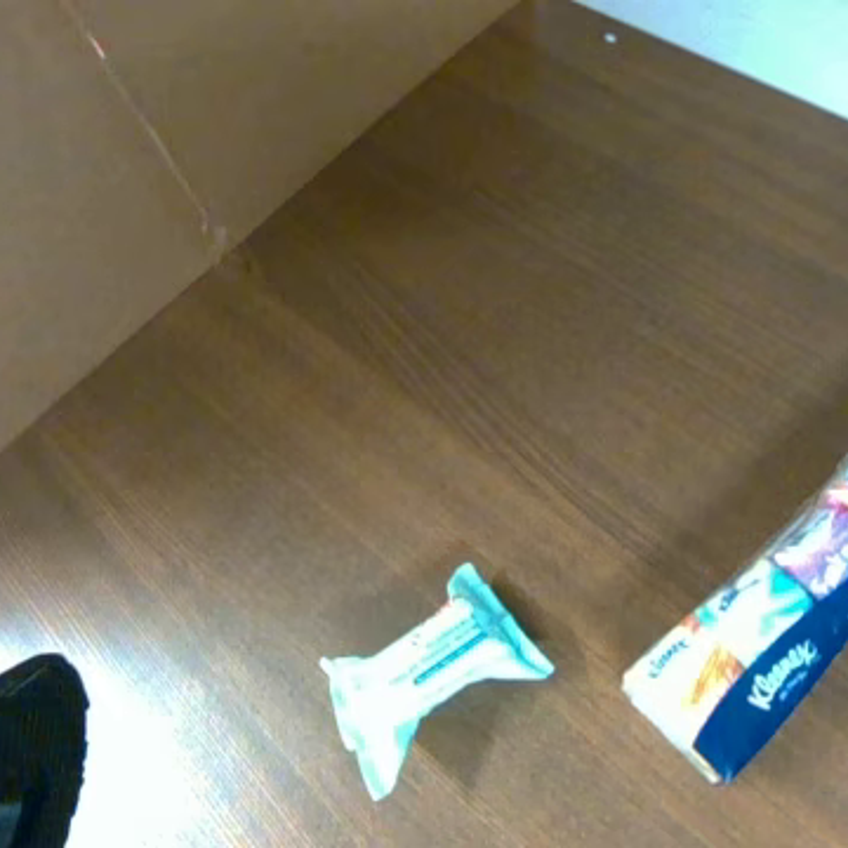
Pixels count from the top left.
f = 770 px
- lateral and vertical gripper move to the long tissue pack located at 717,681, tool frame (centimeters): right by 10.8 and down by 22.6
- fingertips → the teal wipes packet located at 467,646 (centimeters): 35.5
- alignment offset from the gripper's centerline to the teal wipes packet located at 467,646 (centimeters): left by 2.6 and down by 23.3
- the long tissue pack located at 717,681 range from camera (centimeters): 40.2
